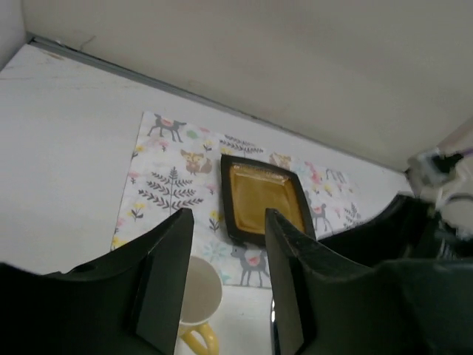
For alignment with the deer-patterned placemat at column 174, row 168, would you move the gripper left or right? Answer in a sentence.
With respect to the fingers, the deer-patterned placemat is located on the left.
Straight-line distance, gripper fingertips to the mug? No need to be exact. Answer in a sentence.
From the fingertips, the distance to the mug comes to 10 inches.
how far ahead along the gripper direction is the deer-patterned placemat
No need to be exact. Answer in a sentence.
Counting only the direction the gripper points, the deer-patterned placemat is ahead of the jaw tips by 11 inches.
